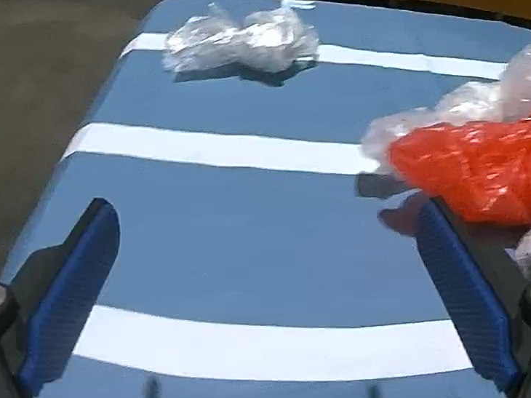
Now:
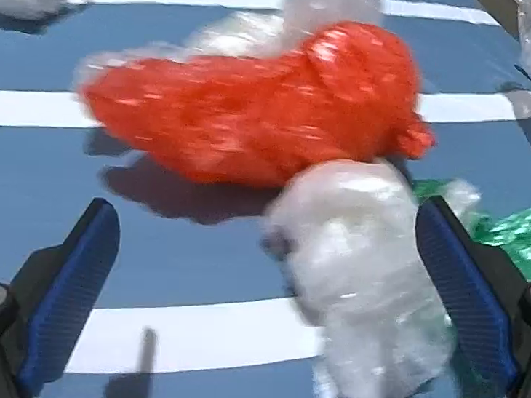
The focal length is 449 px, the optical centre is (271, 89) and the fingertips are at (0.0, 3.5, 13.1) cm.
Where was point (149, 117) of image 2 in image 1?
[450, 169]
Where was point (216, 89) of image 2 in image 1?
[490, 148]
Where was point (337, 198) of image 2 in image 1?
out of view
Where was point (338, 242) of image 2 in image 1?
out of view
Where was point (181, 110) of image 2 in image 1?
[468, 164]
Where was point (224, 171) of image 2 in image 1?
[495, 212]
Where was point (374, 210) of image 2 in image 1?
out of view
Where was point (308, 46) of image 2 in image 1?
out of view
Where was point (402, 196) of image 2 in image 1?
out of view
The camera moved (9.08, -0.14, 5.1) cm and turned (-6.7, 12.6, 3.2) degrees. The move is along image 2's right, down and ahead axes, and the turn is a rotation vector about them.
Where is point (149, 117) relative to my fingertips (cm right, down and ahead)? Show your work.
Same point in image 1: (450, 169)
Lens distortion: too large to triangulate
Depth by eye ≈ 17.7 cm
Right of the camera ≈ -5.0 cm
Down from the camera ≈ 1.1 cm
From the fingertips = (right, down, depth) - fingertips = (-5.0, 1.1, 17.7) - (0.0, 3.5, 13.1) = (-5.0, -2.4, 4.6) cm
Between the fingers? no
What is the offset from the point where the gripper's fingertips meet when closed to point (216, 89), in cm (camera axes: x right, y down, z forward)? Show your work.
Same point in image 1: (490, 148)
Lens distortion: too large to triangulate
Depth by eye ≈ 18.8 cm
Right of the camera = (x - centre x) × depth / focal length = (216 - 271) × 18.8 / 449 = -2.3 cm
Down from the camera = (y - centre y) × depth / focal length = (89 - 89) × 18.8 / 449 = 0.0 cm
From the fingertips = (right, down, depth) - fingertips = (-2.3, 0.0, 18.8) - (0.0, 3.5, 13.1) = (-2.3, -3.5, 5.7) cm
Between the fingers? no
